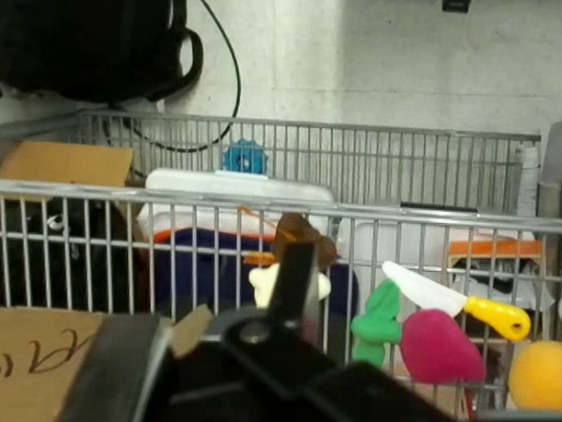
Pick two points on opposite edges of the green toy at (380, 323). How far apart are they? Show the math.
Actual span: about 4.1 cm
Edge pixels: (351, 323), (398, 323)
Apparent span = 398 - 351 = 47 px
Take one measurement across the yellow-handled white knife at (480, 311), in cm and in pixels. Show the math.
Actual span: about 12.4 cm
Edge pixels: (389, 278), (530, 330)
Apparent span = sqrt((530 - 389)^2 + (330 - 278)^2) = 150 px
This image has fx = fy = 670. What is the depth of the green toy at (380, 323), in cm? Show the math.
Distance = focal length * actual span / apparent span = 670 * 4.1 / 47 = 58.4 cm
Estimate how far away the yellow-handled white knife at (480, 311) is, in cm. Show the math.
Distance = focal length * actual span / apparent span = 670 * 12.4 / 150 = 55.4 cm
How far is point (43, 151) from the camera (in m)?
1.037
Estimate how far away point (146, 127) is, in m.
1.307
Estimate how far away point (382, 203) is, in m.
1.243
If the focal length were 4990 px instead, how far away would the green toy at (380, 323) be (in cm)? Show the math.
Distance = focal length * actual span / apparent span = 4990 * 4.1 / 47 = 435.3 cm
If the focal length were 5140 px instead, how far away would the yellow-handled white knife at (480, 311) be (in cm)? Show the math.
Distance = focal length * actual span / apparent span = 5140 * 12.4 / 150 = 424.9 cm
